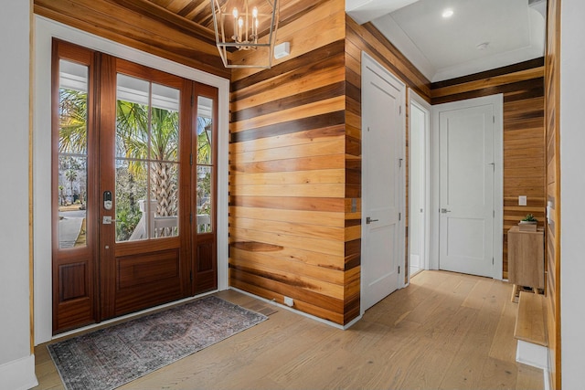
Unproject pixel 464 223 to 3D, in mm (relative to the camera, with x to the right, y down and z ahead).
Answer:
(2471, 406, 4242)

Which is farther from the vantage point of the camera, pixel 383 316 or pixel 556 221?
pixel 383 316

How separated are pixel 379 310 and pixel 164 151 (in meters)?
2.75

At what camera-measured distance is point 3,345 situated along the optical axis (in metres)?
1.76

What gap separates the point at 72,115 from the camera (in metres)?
2.51

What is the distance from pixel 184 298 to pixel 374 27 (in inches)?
138

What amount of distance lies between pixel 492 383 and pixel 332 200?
5.43 feet

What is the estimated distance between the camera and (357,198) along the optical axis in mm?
2756

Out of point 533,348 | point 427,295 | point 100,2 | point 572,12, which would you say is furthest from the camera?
point 427,295

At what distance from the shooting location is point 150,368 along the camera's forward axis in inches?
79.8

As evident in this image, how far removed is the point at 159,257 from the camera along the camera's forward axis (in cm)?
303

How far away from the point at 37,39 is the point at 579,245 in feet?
11.5

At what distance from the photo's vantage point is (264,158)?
3.26 m

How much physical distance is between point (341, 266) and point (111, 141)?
2.37 metres

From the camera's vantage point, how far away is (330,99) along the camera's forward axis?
105 inches

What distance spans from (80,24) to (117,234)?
6.05ft

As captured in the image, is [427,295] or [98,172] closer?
[98,172]

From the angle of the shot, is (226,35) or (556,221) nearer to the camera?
(556,221)

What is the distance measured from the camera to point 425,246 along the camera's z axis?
179 inches

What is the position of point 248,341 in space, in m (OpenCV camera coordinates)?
(-0.36, 1.19, 2.40)

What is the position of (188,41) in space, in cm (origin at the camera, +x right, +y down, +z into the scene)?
(-113, -168, 323)

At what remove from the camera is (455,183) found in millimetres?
4316

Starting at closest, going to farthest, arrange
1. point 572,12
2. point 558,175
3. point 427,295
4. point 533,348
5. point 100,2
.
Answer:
point 572,12 < point 558,175 < point 533,348 < point 100,2 < point 427,295
